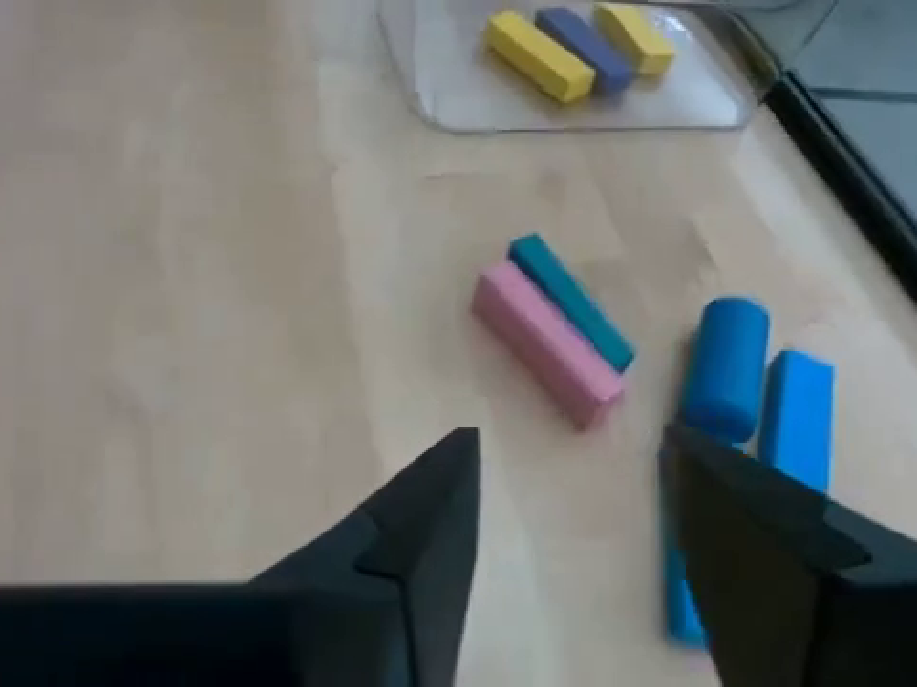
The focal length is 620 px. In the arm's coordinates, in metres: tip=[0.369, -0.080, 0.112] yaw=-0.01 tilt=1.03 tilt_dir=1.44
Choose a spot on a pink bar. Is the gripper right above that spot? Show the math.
Pink bar: at (547, 344)
Going straight down, the gripper lands at: (471, 619)
Error right in the image ≈ 0.023 m
Error up in the image ≈ 0.097 m
Image right, in the arm's axes = (cos(yaw), sin(yaw)) = (cos(-0.01), sin(-0.01)) = (1.000, -0.010)
Image up, in the arm's axes = (-sin(yaw), cos(yaw)) = (0.010, 1.000)
Move = error right × image right + error up × image up = 0.023 × (1.000, -0.010) + 0.097 × (0.010, 1.000) = (0.024, 0.097) m
New position = tip + move = (0.369, -0.080) + (0.024, 0.097) = (0.393, 0.017) m
Distance to move = √(0.024² + 0.097²) = 0.100 m
Lined up (within 0.02 m)? 0.100 ≥ 0.02, so no
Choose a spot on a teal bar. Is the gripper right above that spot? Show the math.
Teal bar: at (572, 302)
Going straight down, the gripper lands at: (471, 619)
Error right in the image ≈ 0.033 m
Error up in the image ≈ 0.117 m
Image right, in the arm's axes = (cos(yaw), sin(yaw)) = (cos(-0.01), sin(-0.01)) = (1.000, -0.010)
Image up, in the arm's axes = (-sin(yaw), cos(yaw)) = (0.010, 1.000)
Move = error right × image right + error up × image up = 0.033 × (1.000, -0.010) + 0.117 × (0.010, 1.000) = (0.034, 0.117) m
New position = tip + move = (0.369, -0.080) + (0.034, 0.117) = (0.403, 0.037) m
Distance to move = √(0.034² + 0.117²) = 0.122 m
Lined up (within 0.02 m)? 0.122 ≥ 0.02, so no
